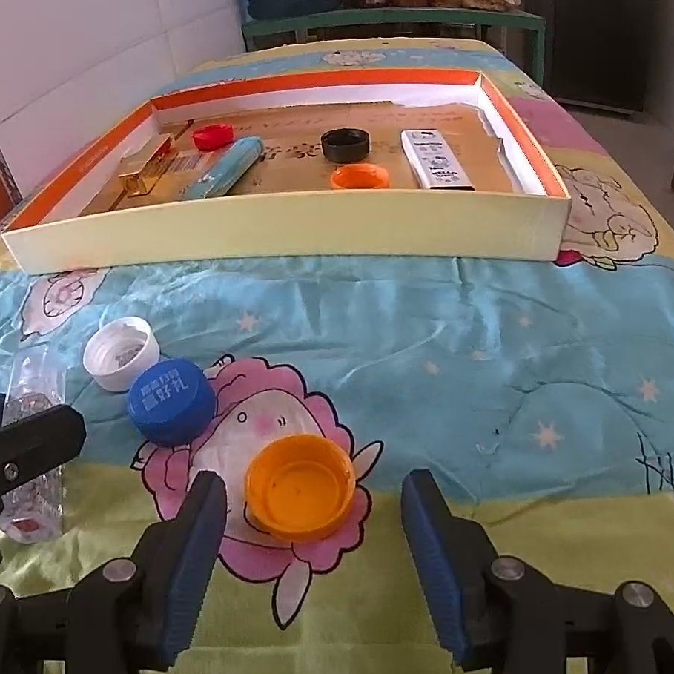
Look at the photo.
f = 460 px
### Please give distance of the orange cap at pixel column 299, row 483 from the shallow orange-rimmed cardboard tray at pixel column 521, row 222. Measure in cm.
14.1 cm

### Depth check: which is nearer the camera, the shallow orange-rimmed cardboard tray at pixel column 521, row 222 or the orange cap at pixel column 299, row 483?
the orange cap

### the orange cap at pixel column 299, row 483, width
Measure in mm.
31 mm

